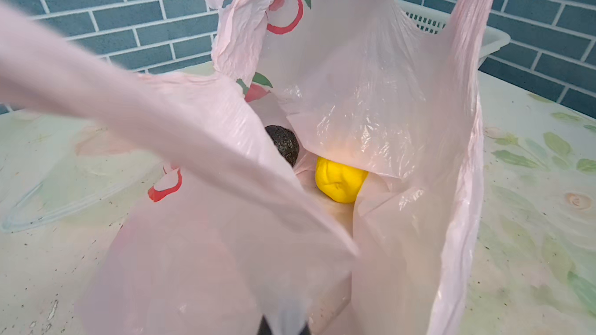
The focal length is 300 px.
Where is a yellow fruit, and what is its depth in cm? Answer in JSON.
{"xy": [340, 179], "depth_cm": 32.5}
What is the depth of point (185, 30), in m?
0.649
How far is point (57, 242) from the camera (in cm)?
32.4
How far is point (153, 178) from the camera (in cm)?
39.0
